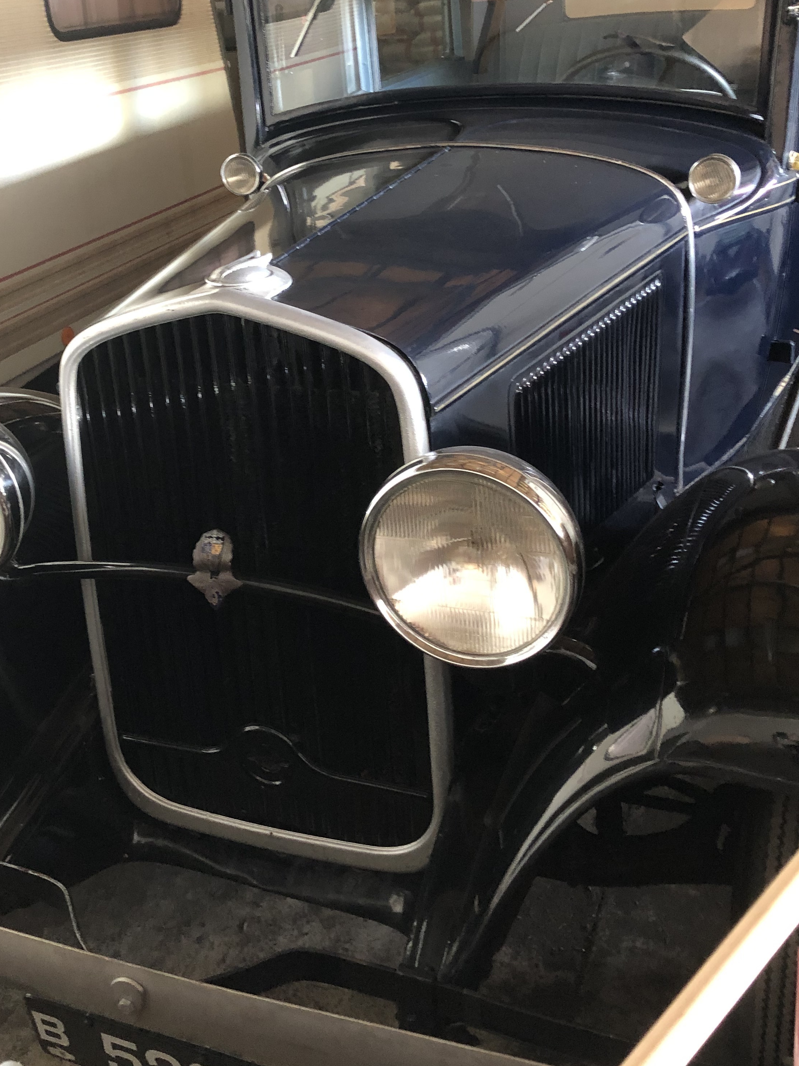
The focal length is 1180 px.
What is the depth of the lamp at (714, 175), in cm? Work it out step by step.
Opposite edges: (687, 178), (741, 178)
True size ~ 10.8 cm
Apparent size = 741 - 687 = 54 px
Distance = focal length * true size / apparent size = 1180 * 10.8 / 54 = 236.0 cm
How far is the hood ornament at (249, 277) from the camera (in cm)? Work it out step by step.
Opposite edges: (213, 271), (290, 286)
True size ~ 10.4 cm
Apparent size = sqrt((290 - 213)**2 + (286 - 271)**2) = 78 px
Distance = focal length * true size / apparent size = 1180 * 10.4 / 78 = 157.3 cm
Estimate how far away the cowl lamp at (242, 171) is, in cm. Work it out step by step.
Opposite edges: (220, 174), (263, 174)
True size ~ 10.2 cm
Apparent size = 263 - 220 = 43 px
Distance = focal length * true size / apparent size = 1180 * 10.2 / 43 = 279.9 cm
